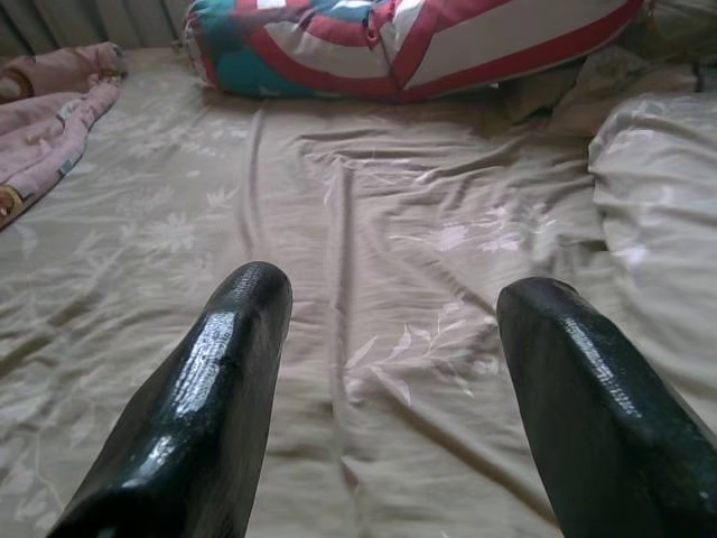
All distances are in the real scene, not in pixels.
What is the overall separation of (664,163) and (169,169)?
74.1 centimetres

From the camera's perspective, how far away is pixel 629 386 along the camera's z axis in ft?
0.202

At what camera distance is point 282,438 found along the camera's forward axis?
38.8 centimetres

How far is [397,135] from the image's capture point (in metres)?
0.822

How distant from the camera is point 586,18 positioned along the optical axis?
2.239 ft

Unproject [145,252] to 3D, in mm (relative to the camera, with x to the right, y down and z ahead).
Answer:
(-296, -23, 616)

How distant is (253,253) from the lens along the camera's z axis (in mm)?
601

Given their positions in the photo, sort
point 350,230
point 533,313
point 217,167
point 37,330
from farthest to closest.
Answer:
point 217,167 → point 350,230 → point 37,330 → point 533,313

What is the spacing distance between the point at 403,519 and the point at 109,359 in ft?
1.117

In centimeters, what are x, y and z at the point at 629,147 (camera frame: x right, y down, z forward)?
(33.9, -15.5, 57.0)

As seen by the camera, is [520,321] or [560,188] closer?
[520,321]

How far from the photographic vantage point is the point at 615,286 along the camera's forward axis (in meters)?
0.514

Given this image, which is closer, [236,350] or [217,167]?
[236,350]

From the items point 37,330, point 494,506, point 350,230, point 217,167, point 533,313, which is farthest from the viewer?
point 217,167

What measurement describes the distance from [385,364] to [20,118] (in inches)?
37.55

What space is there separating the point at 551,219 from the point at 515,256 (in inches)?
4.16

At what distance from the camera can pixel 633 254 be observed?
1.342ft

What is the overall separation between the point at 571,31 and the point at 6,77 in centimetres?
114.0

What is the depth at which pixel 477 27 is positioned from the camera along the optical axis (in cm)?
75.0

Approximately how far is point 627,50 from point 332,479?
815 mm

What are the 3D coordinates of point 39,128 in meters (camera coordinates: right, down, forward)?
(-0.644, -0.283, 0.898)

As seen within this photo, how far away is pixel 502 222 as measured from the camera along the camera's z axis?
61.9 centimetres

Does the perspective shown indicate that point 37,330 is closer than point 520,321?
No
